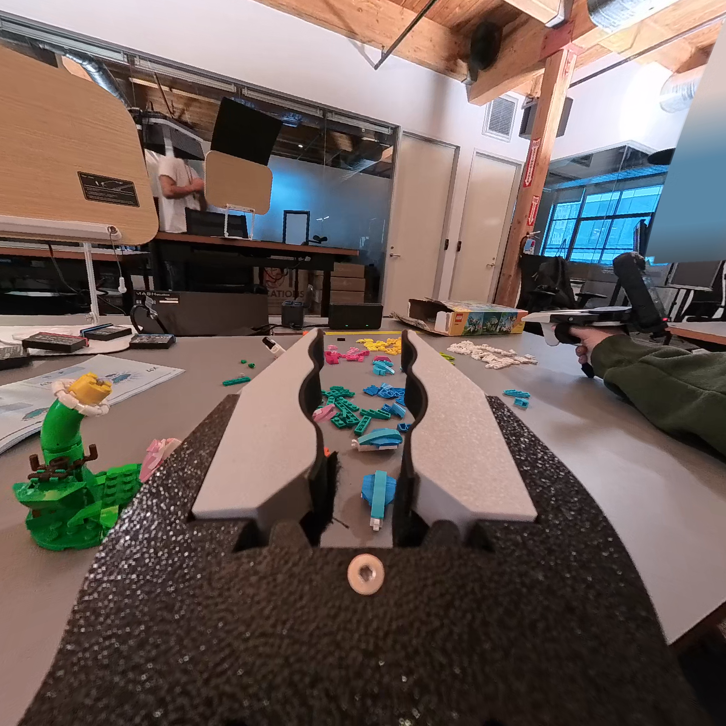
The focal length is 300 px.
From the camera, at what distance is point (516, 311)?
2.669 feet

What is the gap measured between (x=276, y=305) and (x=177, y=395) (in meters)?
3.983

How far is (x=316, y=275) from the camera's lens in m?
4.227

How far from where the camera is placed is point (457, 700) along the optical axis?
0.038 meters

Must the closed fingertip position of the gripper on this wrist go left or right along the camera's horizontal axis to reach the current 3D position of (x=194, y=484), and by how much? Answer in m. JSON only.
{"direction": "left", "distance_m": 0.037}

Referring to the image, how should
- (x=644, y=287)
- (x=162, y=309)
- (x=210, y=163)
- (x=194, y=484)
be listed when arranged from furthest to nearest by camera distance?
(x=210, y=163) → (x=162, y=309) → (x=644, y=287) → (x=194, y=484)

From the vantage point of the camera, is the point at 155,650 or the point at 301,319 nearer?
the point at 155,650

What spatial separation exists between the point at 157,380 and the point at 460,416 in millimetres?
387

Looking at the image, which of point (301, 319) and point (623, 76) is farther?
point (623, 76)

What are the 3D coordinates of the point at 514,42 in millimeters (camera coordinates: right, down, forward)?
(1682, -3568, 3392)

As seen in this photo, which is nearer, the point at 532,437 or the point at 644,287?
the point at 532,437

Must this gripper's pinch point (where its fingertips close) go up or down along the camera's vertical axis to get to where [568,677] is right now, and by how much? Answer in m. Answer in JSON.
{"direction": "down", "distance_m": 0.056}

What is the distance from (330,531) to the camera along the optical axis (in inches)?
7.35

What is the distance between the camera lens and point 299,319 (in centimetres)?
67.2

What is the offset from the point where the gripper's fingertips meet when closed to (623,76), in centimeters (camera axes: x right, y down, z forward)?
(314.8, -344.8, 353.1)

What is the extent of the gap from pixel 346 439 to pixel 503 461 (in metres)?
0.219

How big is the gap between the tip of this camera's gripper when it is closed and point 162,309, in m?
0.621

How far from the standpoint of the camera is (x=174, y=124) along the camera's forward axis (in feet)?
4.386

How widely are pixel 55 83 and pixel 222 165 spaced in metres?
1.166

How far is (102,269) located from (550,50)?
4397mm

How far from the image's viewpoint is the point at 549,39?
3033mm

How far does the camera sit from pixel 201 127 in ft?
11.205

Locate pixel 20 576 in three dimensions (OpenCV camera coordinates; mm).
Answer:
(-166, 104, 148)

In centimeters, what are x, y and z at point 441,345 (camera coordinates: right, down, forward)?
(16.5, -3.8, 64.0)

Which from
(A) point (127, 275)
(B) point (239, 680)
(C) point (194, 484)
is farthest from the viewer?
(A) point (127, 275)

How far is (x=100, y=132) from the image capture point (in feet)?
1.526

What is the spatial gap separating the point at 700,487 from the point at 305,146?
435.3 centimetres
